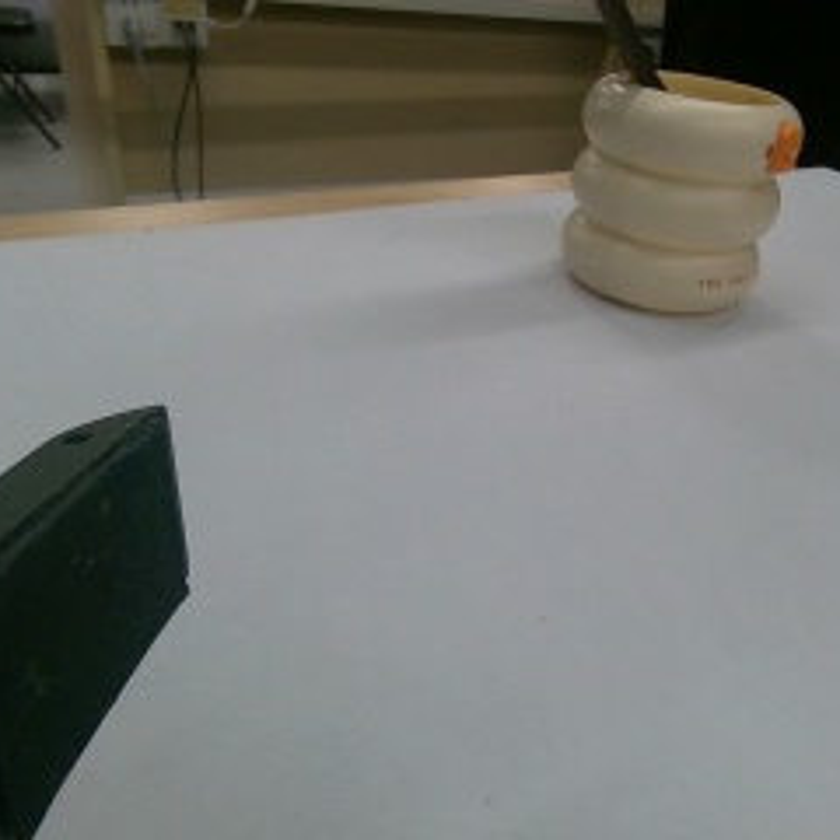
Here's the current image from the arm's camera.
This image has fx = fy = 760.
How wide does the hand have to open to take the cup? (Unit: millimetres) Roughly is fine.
98

